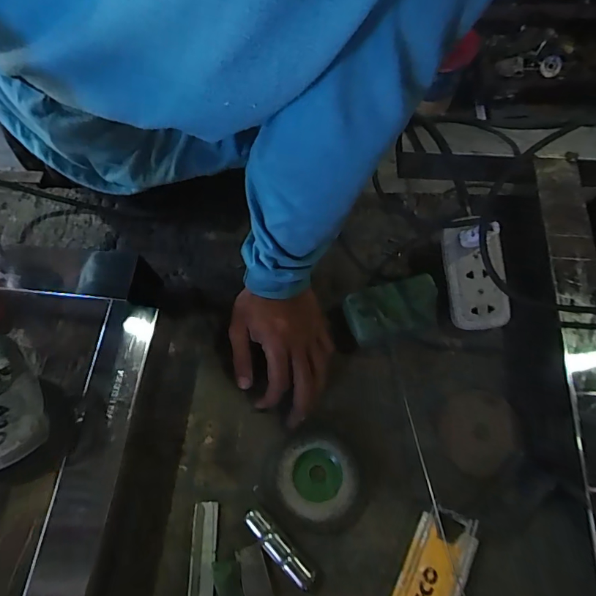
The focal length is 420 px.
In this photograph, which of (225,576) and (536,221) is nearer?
(225,576)

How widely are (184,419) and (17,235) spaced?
32.0 centimetres

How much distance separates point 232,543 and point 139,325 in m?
0.223

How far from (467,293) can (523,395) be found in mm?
125

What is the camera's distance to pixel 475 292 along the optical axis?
44.7 cm

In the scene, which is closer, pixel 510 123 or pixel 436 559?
pixel 436 559

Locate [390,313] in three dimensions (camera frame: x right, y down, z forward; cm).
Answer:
(9.5, 1.5, 43.1)

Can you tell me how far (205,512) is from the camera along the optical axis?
402mm

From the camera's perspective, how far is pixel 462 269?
44.8cm

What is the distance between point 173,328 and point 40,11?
30.5cm

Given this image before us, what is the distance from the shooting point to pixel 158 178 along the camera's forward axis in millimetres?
396

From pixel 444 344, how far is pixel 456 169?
0.190 metres

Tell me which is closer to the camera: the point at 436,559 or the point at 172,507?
the point at 436,559

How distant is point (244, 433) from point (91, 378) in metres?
0.157

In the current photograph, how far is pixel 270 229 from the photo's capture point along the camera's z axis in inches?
15.00

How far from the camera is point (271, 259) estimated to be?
395 mm

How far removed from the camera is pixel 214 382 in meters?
0.453

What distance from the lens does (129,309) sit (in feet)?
1.326

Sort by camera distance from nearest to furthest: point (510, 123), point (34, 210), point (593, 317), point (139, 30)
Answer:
point (139, 30)
point (593, 317)
point (34, 210)
point (510, 123)

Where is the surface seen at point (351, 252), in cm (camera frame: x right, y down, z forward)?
(6.5, -5.5, 50.6)

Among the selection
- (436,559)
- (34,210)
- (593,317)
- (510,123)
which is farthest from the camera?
(510,123)

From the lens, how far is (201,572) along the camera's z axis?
383 mm

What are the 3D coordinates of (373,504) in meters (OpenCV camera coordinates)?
(0.072, 0.198, 0.401)
